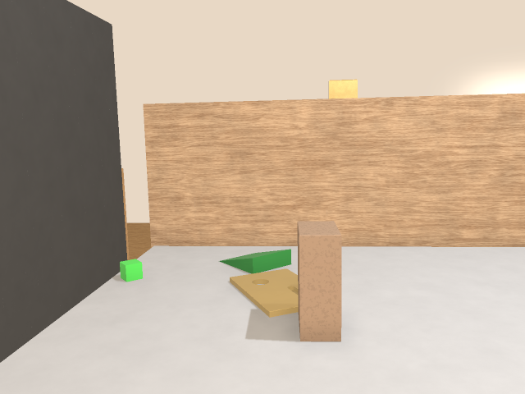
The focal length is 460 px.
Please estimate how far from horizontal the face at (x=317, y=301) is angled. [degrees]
90°
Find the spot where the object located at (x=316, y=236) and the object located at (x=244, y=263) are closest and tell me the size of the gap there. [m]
0.233 m
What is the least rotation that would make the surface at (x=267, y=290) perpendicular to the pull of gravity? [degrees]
0°
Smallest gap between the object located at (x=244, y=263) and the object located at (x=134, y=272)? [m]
0.189 m
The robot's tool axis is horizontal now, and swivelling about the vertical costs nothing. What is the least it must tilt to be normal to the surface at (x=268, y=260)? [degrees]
0°
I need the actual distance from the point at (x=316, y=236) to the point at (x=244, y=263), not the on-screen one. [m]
0.387 m
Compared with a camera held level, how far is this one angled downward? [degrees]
8°
